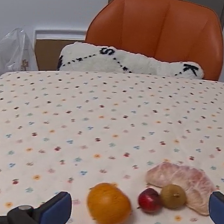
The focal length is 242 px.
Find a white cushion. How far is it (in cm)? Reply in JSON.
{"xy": [127, 62], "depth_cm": 74.3}
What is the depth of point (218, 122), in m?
0.41
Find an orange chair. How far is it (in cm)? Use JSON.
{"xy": [160, 31], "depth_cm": 80.2}
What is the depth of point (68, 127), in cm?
33.3
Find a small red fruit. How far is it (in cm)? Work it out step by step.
Location: (150, 200)
Opposite edges: (145, 189), (152, 213)
Span in pixels = √((152 - 145)² + (213 - 189)²) = 25 px
Physical span ≈ 2.6 cm
Depth = focal length × physical span / span in pixels = 242 × 2.6 / 25 = 25.2 cm
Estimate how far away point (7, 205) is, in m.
0.21
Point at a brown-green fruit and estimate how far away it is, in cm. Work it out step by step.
Location: (173, 196)
Opposite edges: (160, 196), (186, 196)
Span in pixels = 186 - 160 = 26 px
Physical span ≈ 2.8 cm
Depth = focal length × physical span / span in pixels = 242 × 2.8 / 26 = 26.1 cm
